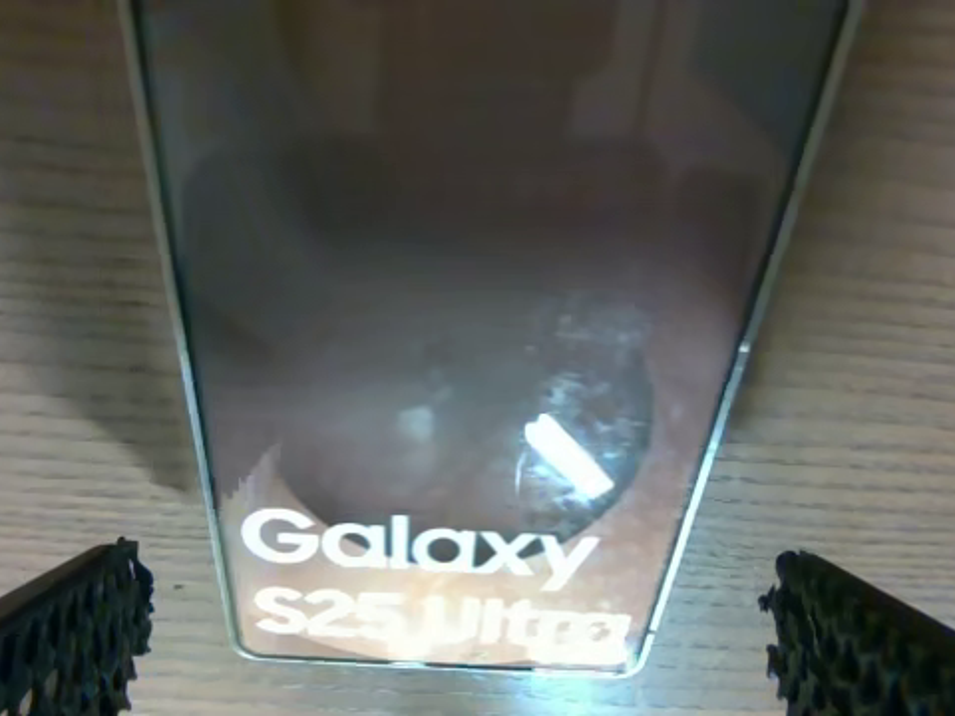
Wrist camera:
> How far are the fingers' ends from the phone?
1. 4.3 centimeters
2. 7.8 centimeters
1
